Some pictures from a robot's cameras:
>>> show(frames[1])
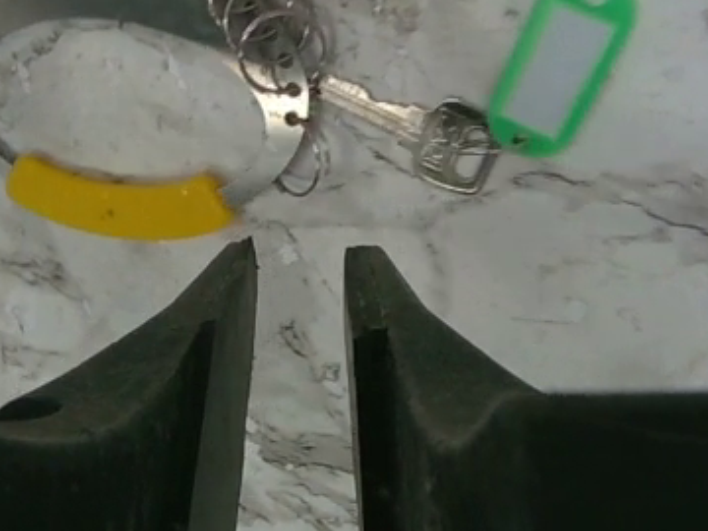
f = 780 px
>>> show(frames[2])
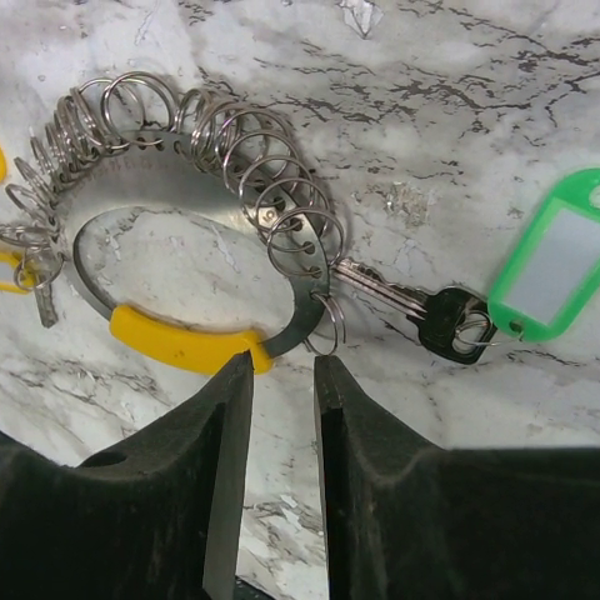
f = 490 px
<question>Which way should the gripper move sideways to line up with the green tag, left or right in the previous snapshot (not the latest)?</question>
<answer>right</answer>
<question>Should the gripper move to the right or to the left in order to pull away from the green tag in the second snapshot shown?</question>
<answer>left</answer>
